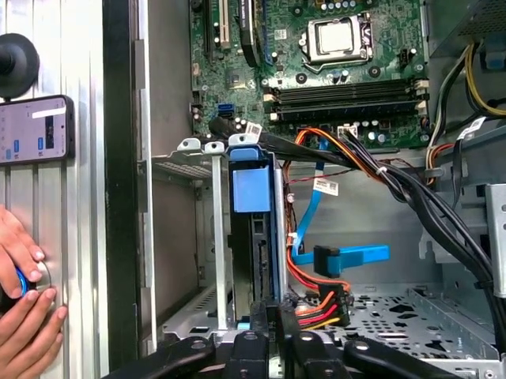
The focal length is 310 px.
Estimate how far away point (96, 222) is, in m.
0.373
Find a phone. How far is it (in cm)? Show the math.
Pixel: (36, 129)
Opposite edges: (34, 98), (39, 162)
Size in the image = √((39 - 34)² + (162 - 98)²) = 64 px
Real size ≈ 7.9 cm
Depth = focal length · real size / size in the image = 310 · 7.9 / 64 = 38.3 cm
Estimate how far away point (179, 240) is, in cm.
29.4
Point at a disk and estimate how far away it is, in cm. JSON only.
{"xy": [253, 237], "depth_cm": 19.4}
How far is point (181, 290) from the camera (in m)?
0.283
